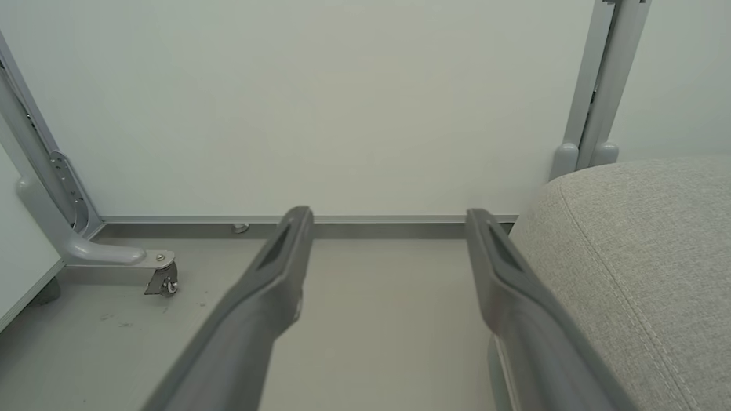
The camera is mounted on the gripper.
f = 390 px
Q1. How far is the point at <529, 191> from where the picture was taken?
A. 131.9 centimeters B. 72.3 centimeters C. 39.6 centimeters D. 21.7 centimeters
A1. B

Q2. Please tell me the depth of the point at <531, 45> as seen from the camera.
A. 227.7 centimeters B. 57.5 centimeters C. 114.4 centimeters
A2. B

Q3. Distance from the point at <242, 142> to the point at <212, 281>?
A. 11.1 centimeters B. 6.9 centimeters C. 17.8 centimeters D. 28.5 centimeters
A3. D

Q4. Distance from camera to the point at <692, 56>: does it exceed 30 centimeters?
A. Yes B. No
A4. A

